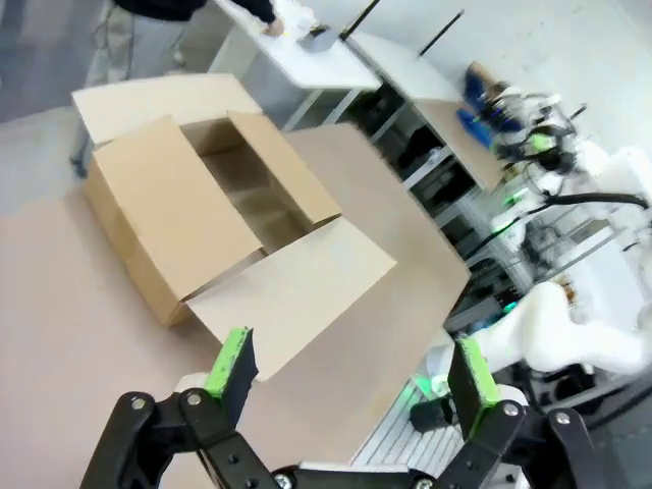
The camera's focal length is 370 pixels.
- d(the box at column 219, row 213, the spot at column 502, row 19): 2.96 m
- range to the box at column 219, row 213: 0.45 m
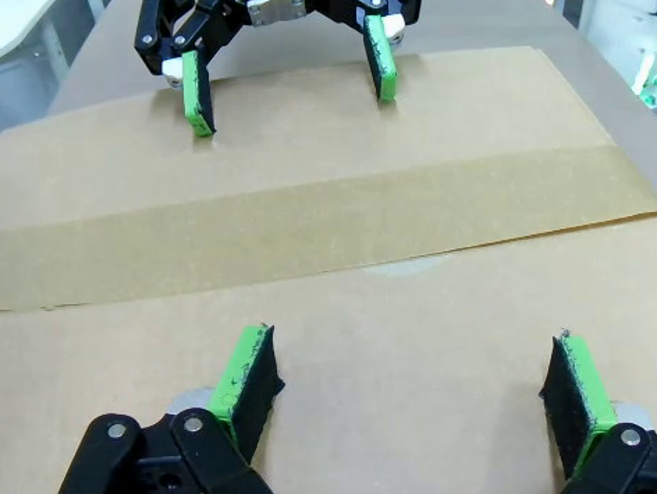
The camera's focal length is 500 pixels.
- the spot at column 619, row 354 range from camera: 0.14 m
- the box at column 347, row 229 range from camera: 0.19 m
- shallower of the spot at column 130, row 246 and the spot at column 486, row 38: the spot at column 130, row 246
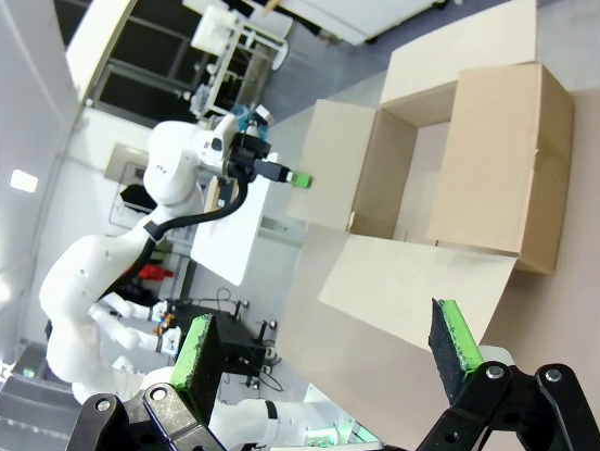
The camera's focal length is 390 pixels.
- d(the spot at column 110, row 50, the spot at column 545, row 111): 4.93 m
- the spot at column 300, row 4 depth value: 2.53 m
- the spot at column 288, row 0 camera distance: 2.50 m
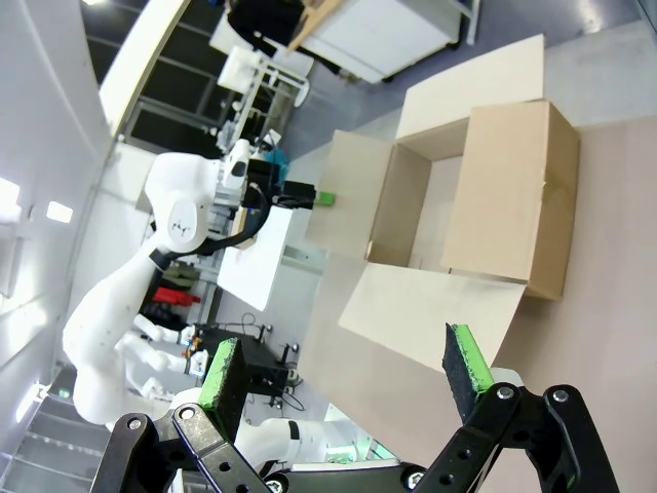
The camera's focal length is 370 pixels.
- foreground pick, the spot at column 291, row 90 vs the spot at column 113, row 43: the spot at column 113, row 43
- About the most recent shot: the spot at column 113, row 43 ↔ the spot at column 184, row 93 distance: 1.23 m
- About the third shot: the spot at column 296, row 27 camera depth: 4.58 m
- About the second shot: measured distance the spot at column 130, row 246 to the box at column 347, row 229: 0.09 m
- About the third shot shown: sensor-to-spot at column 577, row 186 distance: 0.43 m
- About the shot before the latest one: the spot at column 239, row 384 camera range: 2.95 m
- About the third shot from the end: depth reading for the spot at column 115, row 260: 0.19 m
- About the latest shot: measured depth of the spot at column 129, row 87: 3.81 m
